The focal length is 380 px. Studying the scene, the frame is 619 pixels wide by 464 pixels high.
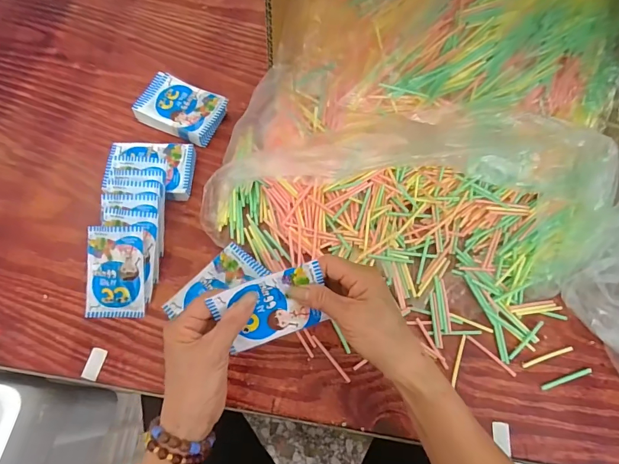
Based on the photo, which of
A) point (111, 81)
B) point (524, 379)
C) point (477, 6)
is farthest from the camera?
point (111, 81)

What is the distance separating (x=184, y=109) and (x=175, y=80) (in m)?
0.049

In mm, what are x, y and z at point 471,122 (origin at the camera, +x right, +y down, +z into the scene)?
(169, -114, 399)

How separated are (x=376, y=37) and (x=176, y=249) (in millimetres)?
361

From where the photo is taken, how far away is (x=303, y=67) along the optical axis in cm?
43.9

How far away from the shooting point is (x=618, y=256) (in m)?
0.391

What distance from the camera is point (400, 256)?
46.0 cm

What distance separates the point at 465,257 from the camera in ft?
1.506

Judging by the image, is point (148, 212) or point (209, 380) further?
point (148, 212)

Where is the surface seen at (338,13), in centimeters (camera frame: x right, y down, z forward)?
(3.6, -27.0, 47.4)

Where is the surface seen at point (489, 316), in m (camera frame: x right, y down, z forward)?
(0.205, 0.096, 0.434)

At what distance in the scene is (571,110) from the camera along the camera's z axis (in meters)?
0.450

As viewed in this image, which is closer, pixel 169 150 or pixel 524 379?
pixel 524 379

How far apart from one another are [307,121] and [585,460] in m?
0.473

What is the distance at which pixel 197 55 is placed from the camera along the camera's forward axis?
0.579 meters

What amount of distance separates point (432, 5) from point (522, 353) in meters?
0.425

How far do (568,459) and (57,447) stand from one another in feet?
1.866

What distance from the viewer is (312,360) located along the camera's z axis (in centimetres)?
42.2

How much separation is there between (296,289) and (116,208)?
246 mm

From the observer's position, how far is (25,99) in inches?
21.82

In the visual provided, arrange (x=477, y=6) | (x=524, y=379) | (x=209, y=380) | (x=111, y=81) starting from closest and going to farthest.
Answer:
(x=209, y=380) → (x=524, y=379) → (x=477, y=6) → (x=111, y=81)

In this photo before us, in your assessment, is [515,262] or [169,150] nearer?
[515,262]

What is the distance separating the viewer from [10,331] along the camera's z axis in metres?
0.433
